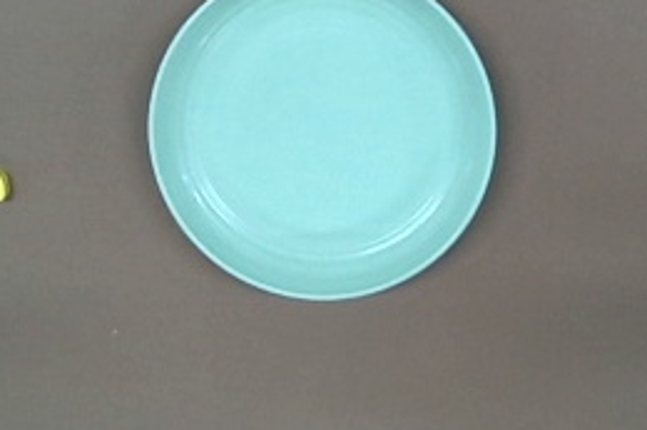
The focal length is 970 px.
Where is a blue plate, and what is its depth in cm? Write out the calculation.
Position in the image: (322, 120)
Opposite edges: (150, 130), (496, 130)
Size in the image = 496 - 150 = 346 px
True size: about 19.8 cm
Depth = focal length * true size / size in the image = 970 * 19.8 / 346 = 55.5 cm
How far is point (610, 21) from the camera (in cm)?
55.5
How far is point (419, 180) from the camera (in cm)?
57.0
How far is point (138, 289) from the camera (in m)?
0.596
